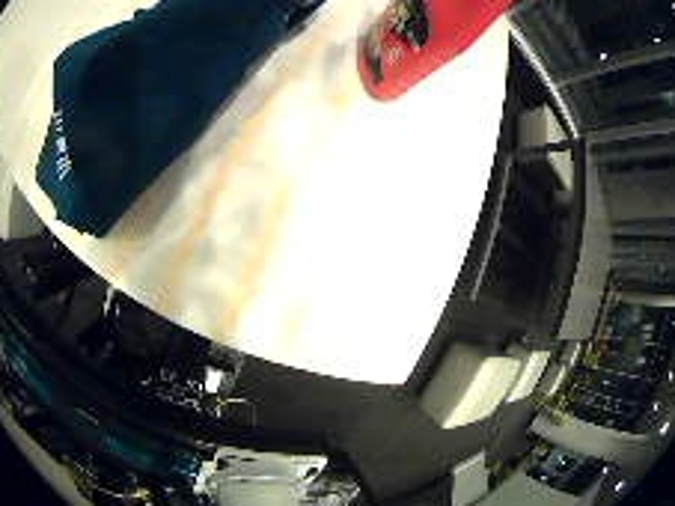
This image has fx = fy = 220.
### Please identify which of the red spray bottle at pixel (441, 16) and the surface at (489, 266) is nearest the camera.
red spray bottle at pixel (441, 16)

### So how far away from us is the dark blue cloth at pixel (156, 75) in this picture, in millimetres? Just the number.
94

### Give me the depth of the white table at pixel (343, 230). Give it in millimetres. Just the number.
244

### Checking: how far is the surface at (168, 102) from my camera right now, in millimetres? Just the number.
117

### the surface at (444, 352) or the surface at (408, 254) nearer to camera
surface at (408, 254)

